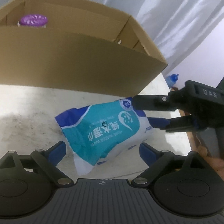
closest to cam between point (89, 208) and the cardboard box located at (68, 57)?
point (89, 208)

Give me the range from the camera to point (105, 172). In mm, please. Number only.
181

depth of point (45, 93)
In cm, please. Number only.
19.2

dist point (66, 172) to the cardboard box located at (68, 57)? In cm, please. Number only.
15.3

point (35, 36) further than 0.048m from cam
Yes.

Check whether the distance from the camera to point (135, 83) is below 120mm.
No.

